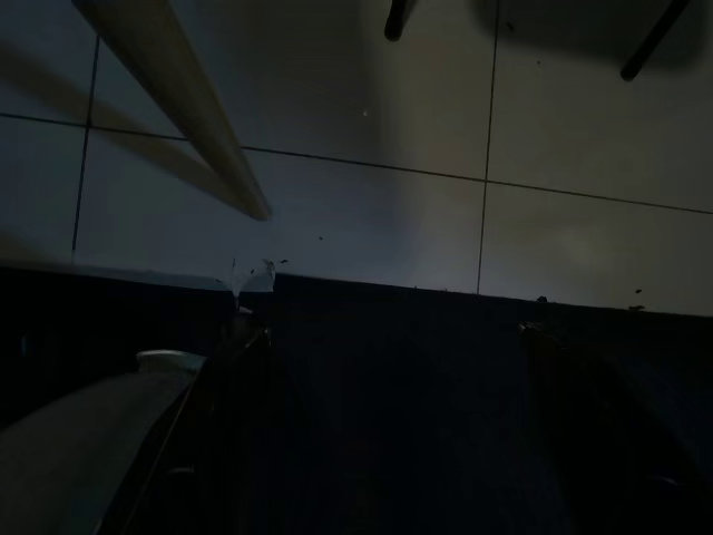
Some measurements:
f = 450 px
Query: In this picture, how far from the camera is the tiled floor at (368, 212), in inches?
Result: Approximately 27.1 in
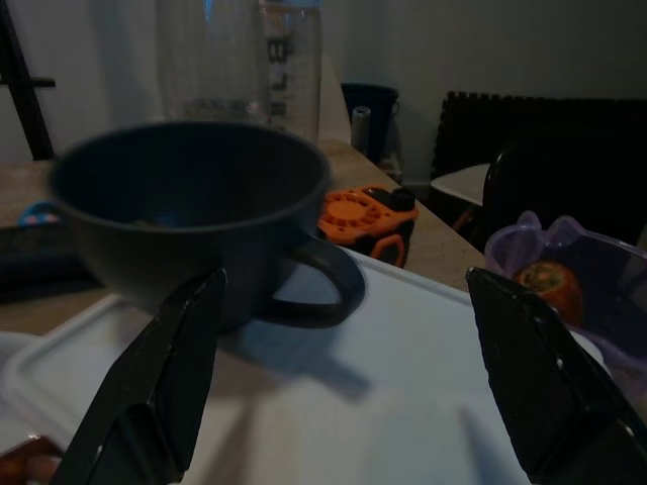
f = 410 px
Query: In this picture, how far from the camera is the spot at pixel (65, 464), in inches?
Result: Approximately 2.4 in
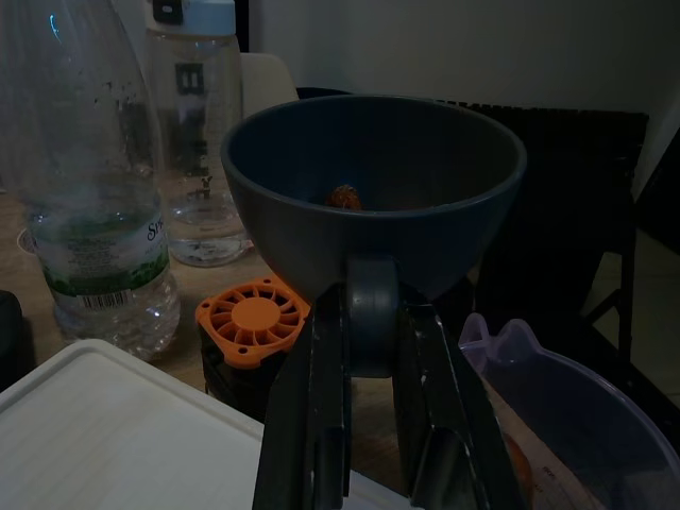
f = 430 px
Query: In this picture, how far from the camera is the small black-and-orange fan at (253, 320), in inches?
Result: Approximately 9.7 in
